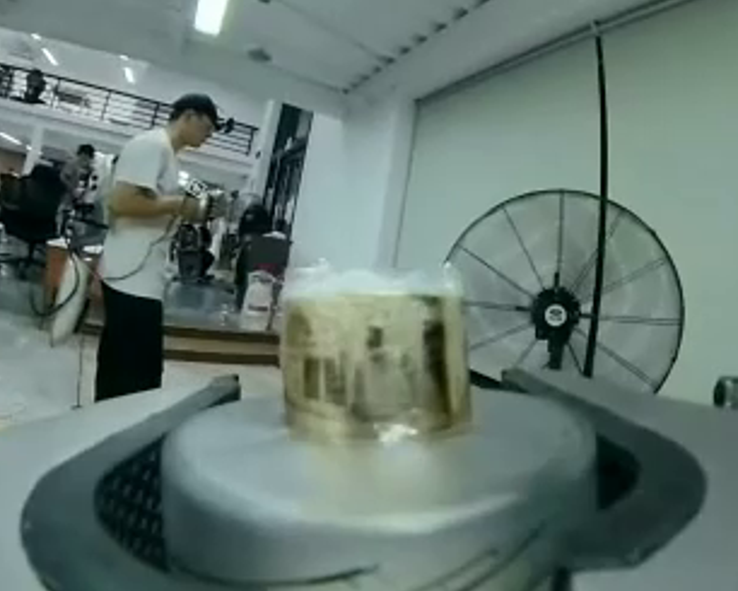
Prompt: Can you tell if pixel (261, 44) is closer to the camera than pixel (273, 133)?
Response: yes

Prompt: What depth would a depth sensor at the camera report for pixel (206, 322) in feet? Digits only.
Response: 12.2

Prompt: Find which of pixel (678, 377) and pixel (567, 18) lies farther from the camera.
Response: pixel (567, 18)

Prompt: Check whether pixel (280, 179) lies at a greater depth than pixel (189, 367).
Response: yes

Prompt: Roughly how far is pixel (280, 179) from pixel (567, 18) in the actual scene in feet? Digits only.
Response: 15.3

